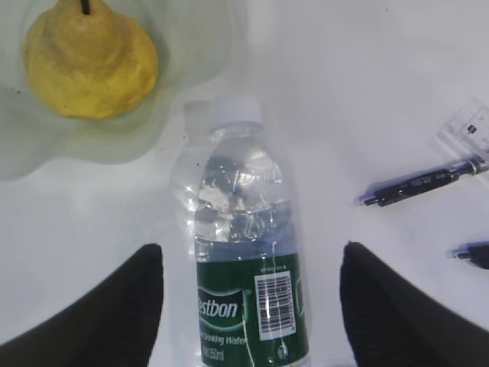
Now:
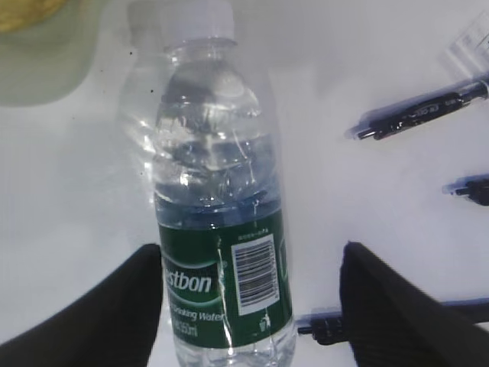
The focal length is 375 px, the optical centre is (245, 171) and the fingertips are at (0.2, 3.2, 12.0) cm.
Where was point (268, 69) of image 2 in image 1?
[289, 150]
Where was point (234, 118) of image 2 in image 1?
[259, 176]
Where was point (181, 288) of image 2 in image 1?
[212, 315]
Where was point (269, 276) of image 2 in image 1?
[286, 308]
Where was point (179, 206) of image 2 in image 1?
[213, 243]
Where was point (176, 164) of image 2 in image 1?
[213, 210]
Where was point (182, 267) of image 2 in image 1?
[213, 296]
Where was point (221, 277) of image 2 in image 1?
[246, 303]
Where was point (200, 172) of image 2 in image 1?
[231, 216]
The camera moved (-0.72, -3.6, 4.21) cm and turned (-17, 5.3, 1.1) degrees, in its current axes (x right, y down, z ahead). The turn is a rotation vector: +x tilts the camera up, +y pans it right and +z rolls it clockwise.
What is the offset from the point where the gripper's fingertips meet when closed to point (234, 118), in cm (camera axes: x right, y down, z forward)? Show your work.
Match in image 1: (259, 176)
Lens distortion: small
With the camera's turn undone = (259, 176) rotated by (17, -5.3, -1.1) degrees = (223, 62)
Shift in y = 62 − 118 = -56 px
Pixels from centre = 62 − 171 = -109 px
Depth = (focal length × move down − pixels from centre × move ahead) ÷ shift = (375 × (-3.6) − (-109) × 4.21) ÷ (-56) = (-1350 − (-458.89)) ÷ (-56) = -891.11 ÷ (-56) = 15.9 cm
Right of the camera = (x − centre x) × depth ÷ focal length = (234 − 245) × 15.9 ÷ 375 = -0.5 cm
Down from the camera = (y − centre y) × depth ÷ focal length = (118 − 171) × 15.9 ÷ 375 = -2.2 cm
From the fingertips = (right, down, depth) − fingertips = (-0.5, -2.2, 15.9) − (0.2, 3.2, 12.0) = (-0.7, -5.4, 3.9) cm
Would closing now pinch that exact spot? no
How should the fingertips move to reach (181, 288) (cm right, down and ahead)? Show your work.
Match in image 1: (212, 315)
Lens distortion: small
With the camera's turn undone = (212, 315) rotated by (17, -5.3, -1.1) degrees = (181, 199)
Shift in y = 199 − 288 = -89 px
Pixels from centre = 199 − 171 = 28 px
Depth = (focal length × move down − pixels from centre × move ahead) ÷ shift = (375 × (-3.6) − 28 × 4.21) ÷ (-89) = (-1350 − 117.88) ÷ (-89) = -1467.88 ÷ (-89) = 16.5 cm
Right of the camera = (x − centre x) × depth ÷ focal length = (181 − 245) × 16.5 ÷ 375 = -2.8 cm
Down from the camera = (y − centre y) × depth ÷ focal length = (288 − 171) × 16.5 ÷ 375 = 5.1 cm
From the fingertips = (right, down, depth) − fingertips = (-2.8, 5.1, 16.5) − (0.2, 3.2, 12.0) = (-3.0, 1.9, 4.5) cm
Would closing now pinch that exact spot? no
